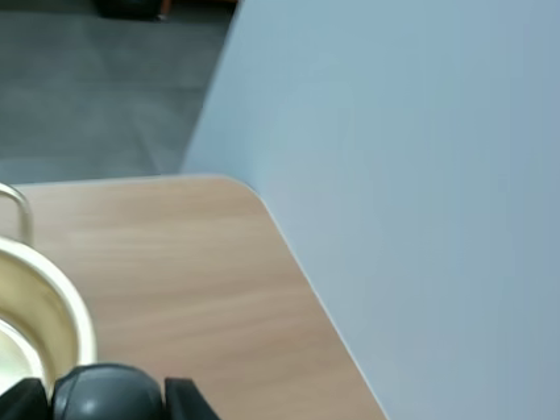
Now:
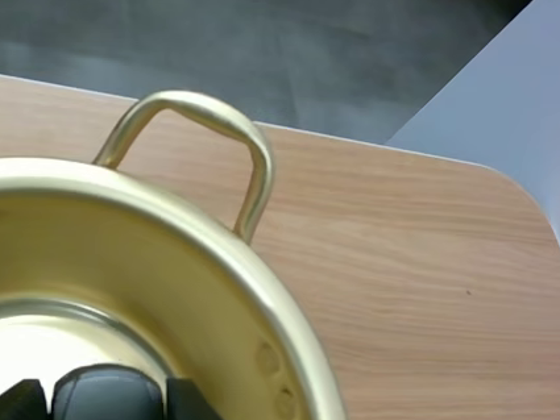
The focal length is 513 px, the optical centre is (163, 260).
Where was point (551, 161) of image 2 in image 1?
[253, 162]
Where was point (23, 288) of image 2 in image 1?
out of view
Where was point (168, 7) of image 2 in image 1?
[23, 103]
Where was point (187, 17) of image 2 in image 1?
[42, 108]
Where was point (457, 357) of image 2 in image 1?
[207, 289]
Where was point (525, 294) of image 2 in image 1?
[250, 244]
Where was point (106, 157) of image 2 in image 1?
out of view
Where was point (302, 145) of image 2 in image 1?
[89, 190]
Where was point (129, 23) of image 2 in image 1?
out of view
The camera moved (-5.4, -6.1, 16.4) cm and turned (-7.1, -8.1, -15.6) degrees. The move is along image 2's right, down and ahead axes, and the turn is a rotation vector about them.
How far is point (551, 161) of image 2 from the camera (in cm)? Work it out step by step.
Same point in image 1: (253, 162)
Lens distortion: small
With the camera's turn undone = (253, 162) rotated by (7.1, 8.1, 15.6) degrees = (367, 130)
Shift in x = 367 − 551 = -184 px
Pixels from centre = 367 − 163 = 204 px
Depth = (focal length × move right − pixels from centre × move ahead) / shift = (513 × (-5.4) − 204 × 16.4) / (-184) = (-2770.2 − 3345.6) / (-184) = -6115.8 / (-184) = 33.2 cm
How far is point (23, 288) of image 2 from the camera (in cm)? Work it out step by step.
Same point in image 1: out of view, so can't triangulate
Estimated depth ≈ 19.5 cm
